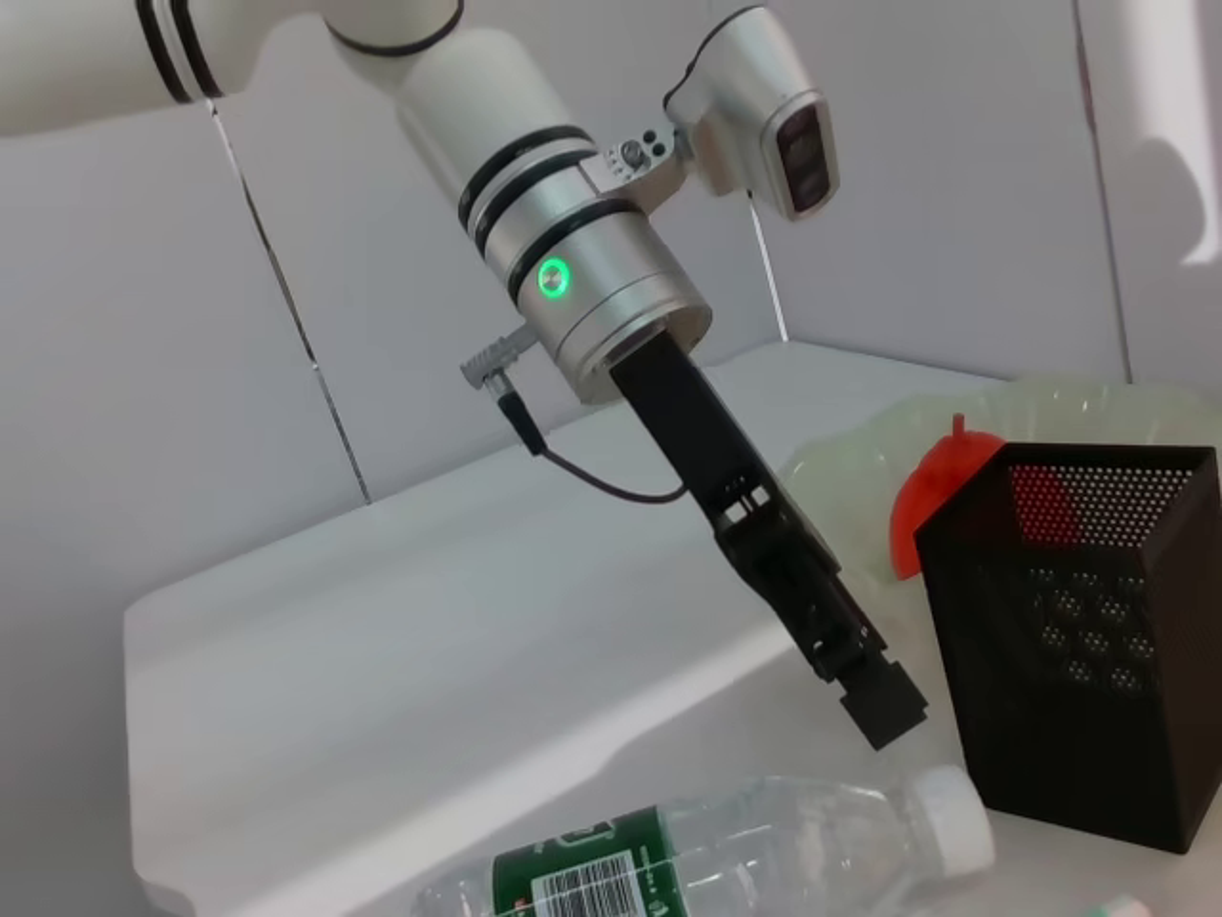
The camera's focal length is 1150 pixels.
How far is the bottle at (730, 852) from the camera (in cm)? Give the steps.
Physical size: about 16.7 cm
Edge pixels: (454, 870), (992, 836)
Size in pixels = sqrt((992 - 454)^2 + (870 - 836)^2) = 539 px
Distance from the camera = focal length * physical size / size in pixels = 1150 * 16.7 / 539 = 35.6 cm
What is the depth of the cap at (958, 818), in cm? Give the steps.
Physical size: about 1.7 cm
Edge pixels: (933, 829), (984, 808)
Size in pixels = sqrt((984 - 933)^2 + (829 - 808)^2) = 55 px
Distance from the camera = focal length * physical size / size in pixels = 1150 * 1.7 / 55 = 35.5 cm
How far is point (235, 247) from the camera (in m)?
0.890
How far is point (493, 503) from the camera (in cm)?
86.8
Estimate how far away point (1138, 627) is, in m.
0.342
